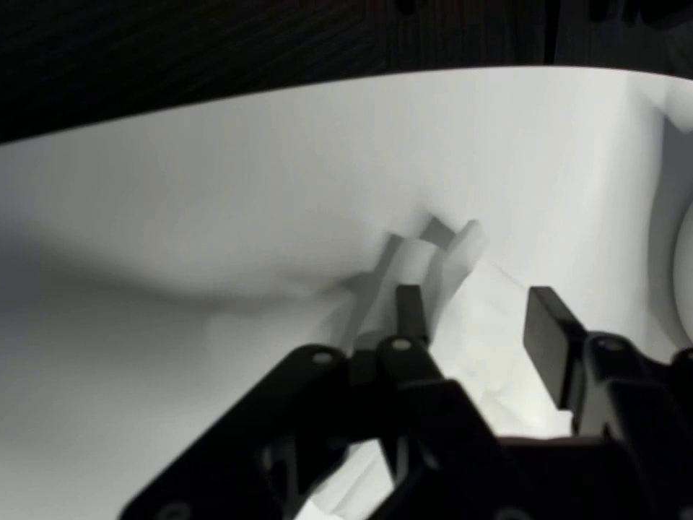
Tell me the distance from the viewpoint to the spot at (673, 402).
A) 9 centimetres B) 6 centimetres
A
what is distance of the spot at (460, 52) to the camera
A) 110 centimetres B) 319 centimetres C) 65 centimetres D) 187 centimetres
A
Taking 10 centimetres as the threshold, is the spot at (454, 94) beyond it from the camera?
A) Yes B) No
A
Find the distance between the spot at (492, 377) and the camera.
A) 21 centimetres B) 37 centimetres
A
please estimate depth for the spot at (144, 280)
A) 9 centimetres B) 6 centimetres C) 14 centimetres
C
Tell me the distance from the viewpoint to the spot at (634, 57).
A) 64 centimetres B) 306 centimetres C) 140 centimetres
C
